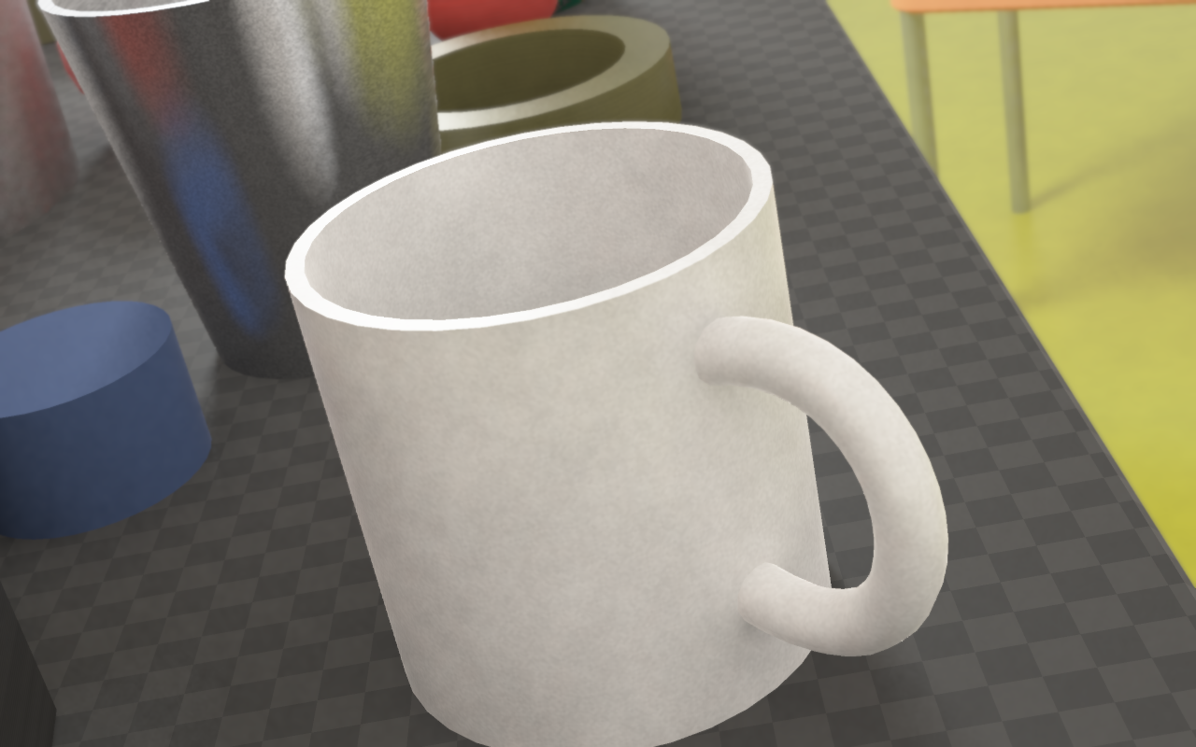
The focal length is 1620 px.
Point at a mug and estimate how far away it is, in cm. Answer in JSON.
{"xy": [600, 436], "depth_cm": 22.9}
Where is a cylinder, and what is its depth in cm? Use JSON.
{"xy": [93, 418], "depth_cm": 34.1}
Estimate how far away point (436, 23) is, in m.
0.593
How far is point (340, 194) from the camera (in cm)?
37.3
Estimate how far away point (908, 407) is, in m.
0.332
